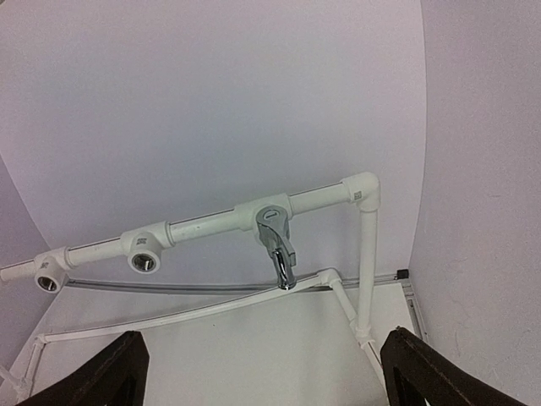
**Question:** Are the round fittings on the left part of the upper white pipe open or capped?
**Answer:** Open, with nothing plugged in

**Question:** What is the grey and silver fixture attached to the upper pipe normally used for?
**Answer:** It is a faucet, normally used to control the flow of water.

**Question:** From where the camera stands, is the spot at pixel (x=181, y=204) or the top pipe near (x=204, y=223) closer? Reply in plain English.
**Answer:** Looks like the top pipe near (x=204, y=223).

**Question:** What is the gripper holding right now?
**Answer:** The gripper isn't holding anything; its dark fingers are apart with nothing between them.

